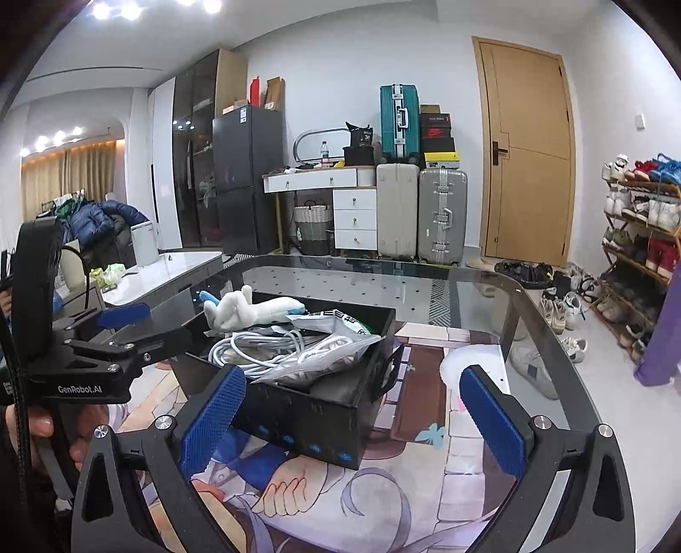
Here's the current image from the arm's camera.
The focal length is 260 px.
Is point (428, 417) less than 9 cm away from where the picture was taken? Return a boolean.
false
Find the distance between point (566, 366) and point (327, 228). Measure in cm. Round it.
204 cm
Report the depth value at point (566, 366). Measure in cm. Round it.
25 cm
In this picture, how far from the camera is point (327, 228) in cm? Round it.
212 cm
Which sits further from the lens, point (513, 470) or point (565, 340)?
point (565, 340)
